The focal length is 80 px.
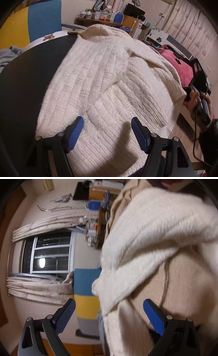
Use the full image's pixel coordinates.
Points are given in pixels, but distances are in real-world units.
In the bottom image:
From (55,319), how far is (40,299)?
155.6 centimetres

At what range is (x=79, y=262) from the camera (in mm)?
1451

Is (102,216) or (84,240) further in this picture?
(84,240)

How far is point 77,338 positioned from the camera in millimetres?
1256

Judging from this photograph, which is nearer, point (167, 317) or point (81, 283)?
point (167, 317)

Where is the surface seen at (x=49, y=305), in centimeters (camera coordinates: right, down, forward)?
(-105.0, 53.9, 120.4)

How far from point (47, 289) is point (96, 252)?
1.048m

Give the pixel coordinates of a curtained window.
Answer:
(47, 256)

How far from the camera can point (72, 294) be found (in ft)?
4.077

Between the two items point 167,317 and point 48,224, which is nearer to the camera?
point 167,317

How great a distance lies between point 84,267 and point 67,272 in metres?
0.346

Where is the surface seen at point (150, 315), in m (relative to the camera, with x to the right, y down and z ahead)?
(0.048, 0.046, 0.080)

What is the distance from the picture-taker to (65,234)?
147.4 cm

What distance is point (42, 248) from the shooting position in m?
1.353

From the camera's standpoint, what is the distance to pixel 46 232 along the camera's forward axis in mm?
1204

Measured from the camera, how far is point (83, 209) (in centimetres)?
125.1

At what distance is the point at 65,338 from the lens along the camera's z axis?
1206 mm

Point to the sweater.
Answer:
(143, 247)

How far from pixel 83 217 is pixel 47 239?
0.901 m
